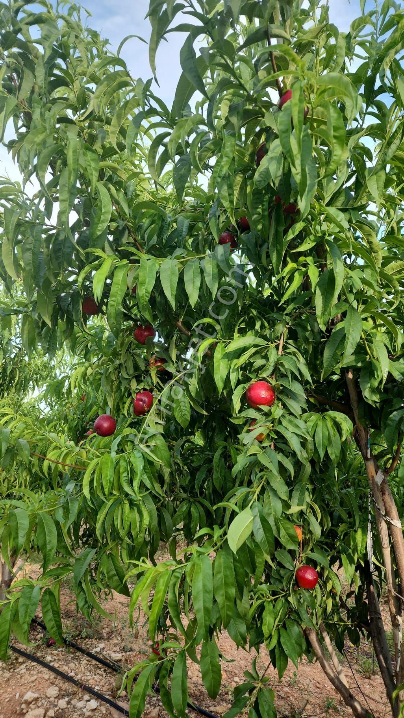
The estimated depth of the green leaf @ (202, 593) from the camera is 41.5 inches.
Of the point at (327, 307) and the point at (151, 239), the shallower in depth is the point at (327, 307).
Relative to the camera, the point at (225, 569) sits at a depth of 42.6 inches.
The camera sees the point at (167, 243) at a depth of 59.9 inches.
